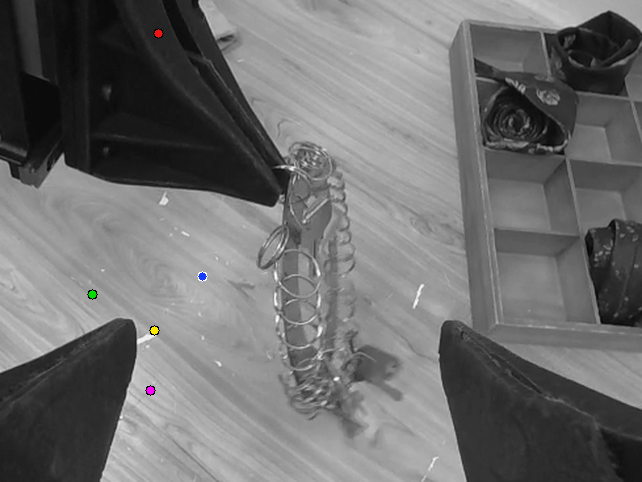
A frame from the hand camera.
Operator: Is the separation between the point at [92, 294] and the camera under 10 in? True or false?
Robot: False.
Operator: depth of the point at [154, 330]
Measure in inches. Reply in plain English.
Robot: Its depth is about 16.7 in.
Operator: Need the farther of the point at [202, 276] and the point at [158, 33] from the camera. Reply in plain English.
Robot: I'd go with the point at [202, 276].
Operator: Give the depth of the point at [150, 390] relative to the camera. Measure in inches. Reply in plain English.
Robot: It's roughly 15.8 in from the lens.
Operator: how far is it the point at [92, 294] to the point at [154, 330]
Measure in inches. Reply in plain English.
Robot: It's about 2.5 in.
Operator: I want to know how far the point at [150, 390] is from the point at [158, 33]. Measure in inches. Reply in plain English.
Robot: The distance is about 12.5 in.
